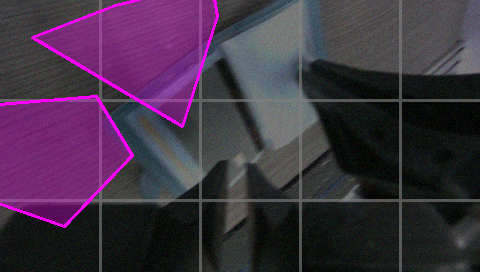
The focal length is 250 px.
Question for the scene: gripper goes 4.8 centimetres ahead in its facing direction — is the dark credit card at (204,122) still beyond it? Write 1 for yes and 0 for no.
0
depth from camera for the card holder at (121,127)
Its depth is about 13.5 centimetres.
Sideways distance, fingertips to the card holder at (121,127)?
For the card holder at (121,127): 6.2 centimetres to the left.
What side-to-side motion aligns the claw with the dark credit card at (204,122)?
2.0 centimetres to the left or so.
